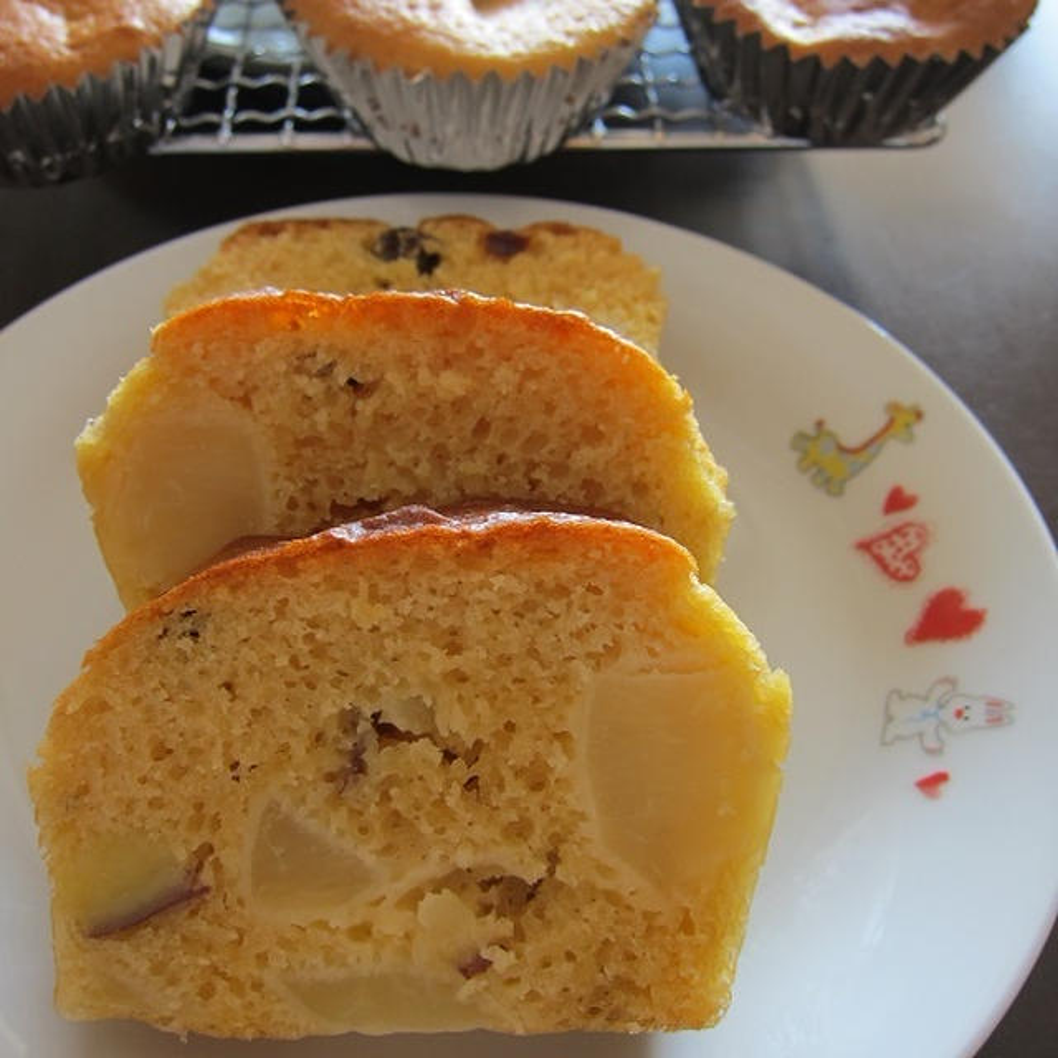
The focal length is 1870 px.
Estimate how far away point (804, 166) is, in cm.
42.0
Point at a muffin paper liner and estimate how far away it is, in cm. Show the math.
Position in the image: (470, 108)
Endpoints: (341, 98), (602, 104)
Size in pixels = √((602 − 341)² + (104 − 98)²) = 261 px
Real size ≈ 5.2 cm
Depth = focal length × real size ÷ size in pixels = 1870 × 5.2 ÷ 261 = 37.3 cm
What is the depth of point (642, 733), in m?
0.251
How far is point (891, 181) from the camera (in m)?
0.420
